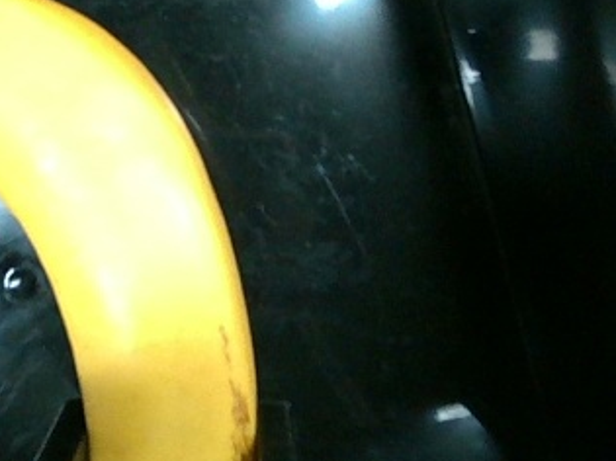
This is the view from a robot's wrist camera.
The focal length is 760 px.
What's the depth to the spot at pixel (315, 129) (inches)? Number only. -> 9.3
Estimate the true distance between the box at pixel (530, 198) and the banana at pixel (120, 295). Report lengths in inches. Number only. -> 5.2
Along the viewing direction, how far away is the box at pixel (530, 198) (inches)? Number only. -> 8.6
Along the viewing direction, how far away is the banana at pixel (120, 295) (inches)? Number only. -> 5.1
